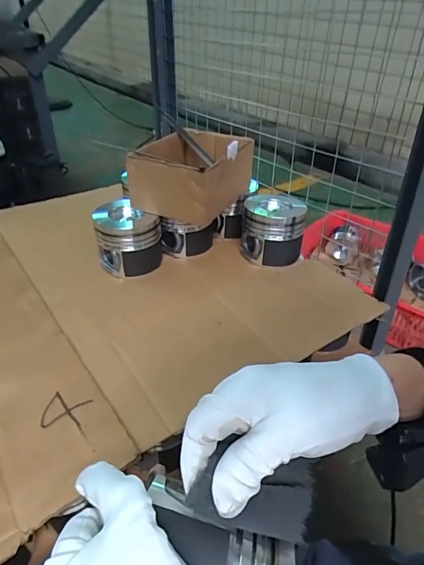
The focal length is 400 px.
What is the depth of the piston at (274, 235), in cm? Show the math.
Edge pixels: (272, 194), (273, 267)
True size ≈ 13.3 cm
Size in the image = √((273 - 272)² + (267 - 194)²) = 73 px
Distance = focal length · true size / size in the image = 400 · 13.3 / 73 = 72.9 cm
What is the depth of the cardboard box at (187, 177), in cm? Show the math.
Edge pixels: (126, 171), (252, 171)
True size ≈ 22.1 cm
Size in the image = 252 - 126 = 126 px
Distance = focal length · true size / size in the image = 400 · 22.1 / 126 = 70.2 cm
